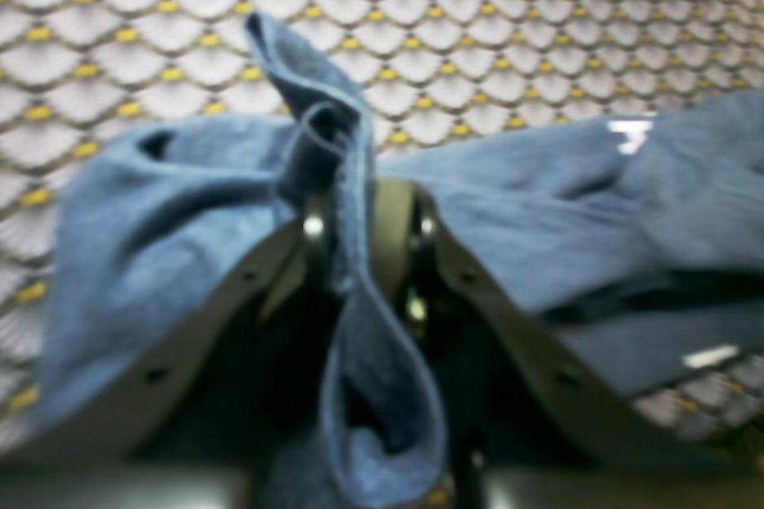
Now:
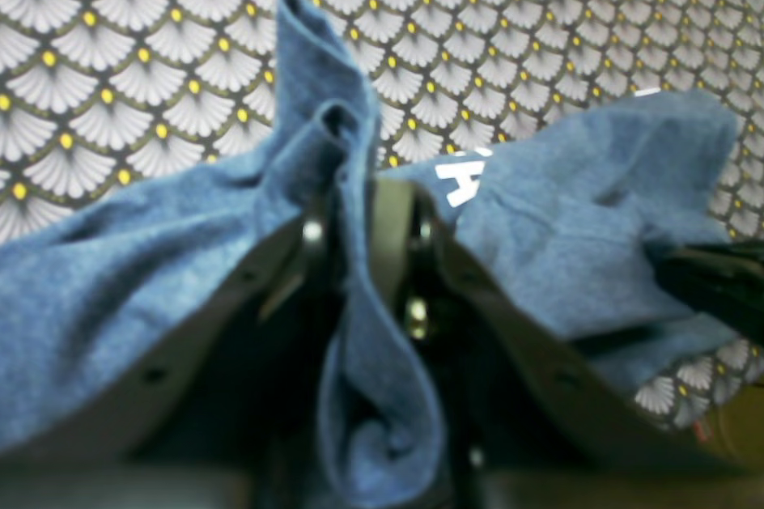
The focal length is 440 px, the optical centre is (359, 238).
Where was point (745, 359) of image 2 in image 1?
out of view
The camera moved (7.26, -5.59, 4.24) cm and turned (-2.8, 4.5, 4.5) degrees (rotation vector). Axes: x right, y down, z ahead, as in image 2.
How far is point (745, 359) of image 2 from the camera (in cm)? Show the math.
Same point in image 1: out of view, so can't triangulate
Depth by eye ≈ 26.6 cm
